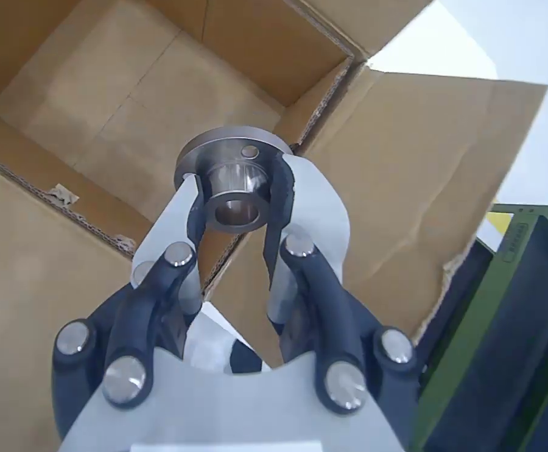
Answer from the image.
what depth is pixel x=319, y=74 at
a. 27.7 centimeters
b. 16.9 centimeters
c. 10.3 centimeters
a. 27.7 centimeters
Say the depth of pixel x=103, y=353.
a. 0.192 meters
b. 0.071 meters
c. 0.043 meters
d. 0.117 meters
b. 0.071 meters
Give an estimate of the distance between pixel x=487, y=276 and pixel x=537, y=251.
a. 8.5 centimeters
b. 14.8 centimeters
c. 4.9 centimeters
b. 14.8 centimeters
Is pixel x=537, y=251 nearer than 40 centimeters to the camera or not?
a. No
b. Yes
a. No
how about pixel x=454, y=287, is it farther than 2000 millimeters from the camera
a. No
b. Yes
a. No
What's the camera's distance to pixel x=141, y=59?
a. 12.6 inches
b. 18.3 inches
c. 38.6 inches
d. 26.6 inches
a. 12.6 inches
